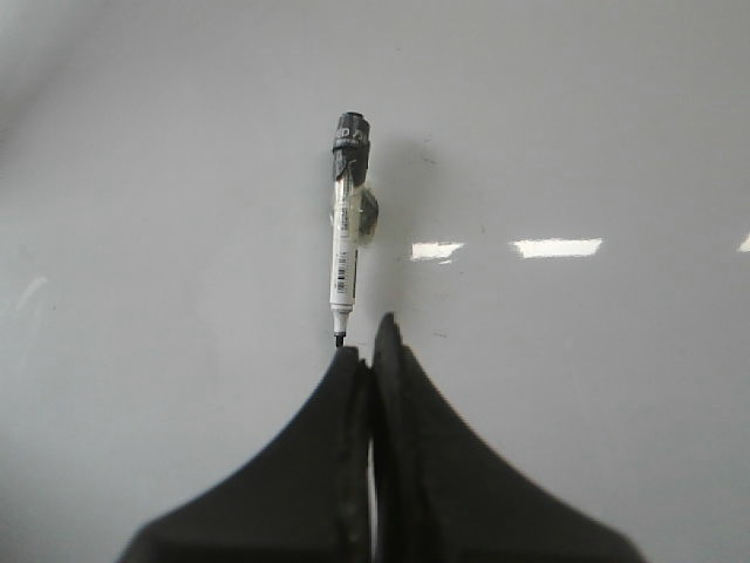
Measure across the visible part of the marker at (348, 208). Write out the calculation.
True size ≈ 12.8 cm
Endpoints: (346, 333), (351, 113)
Size in pixels = √((351 - 346)² + (333 - 113)²) = 220 px
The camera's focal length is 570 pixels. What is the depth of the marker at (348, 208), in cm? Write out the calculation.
Distance from the camera = focal length × true size / size in pixels = 570 × 12.8 / 220 = 33.2 cm
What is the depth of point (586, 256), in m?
0.355
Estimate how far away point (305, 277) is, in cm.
35.5
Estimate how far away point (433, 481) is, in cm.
7.2
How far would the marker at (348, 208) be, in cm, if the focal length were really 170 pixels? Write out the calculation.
Distance from the camera = focal length × true size / size in pixels = 170 × 12.8 / 220 = 9.9 cm
